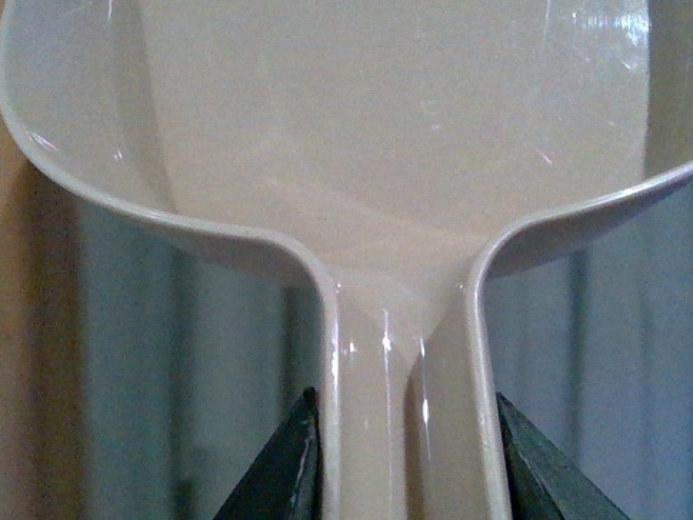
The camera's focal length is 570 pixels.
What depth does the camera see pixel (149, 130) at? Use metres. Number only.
0.204
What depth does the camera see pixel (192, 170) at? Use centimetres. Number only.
19.8
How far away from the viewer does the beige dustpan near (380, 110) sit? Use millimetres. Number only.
197
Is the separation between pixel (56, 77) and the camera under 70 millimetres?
No
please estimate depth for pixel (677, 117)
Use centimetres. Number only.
17.6
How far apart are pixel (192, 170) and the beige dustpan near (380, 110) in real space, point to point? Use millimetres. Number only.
68
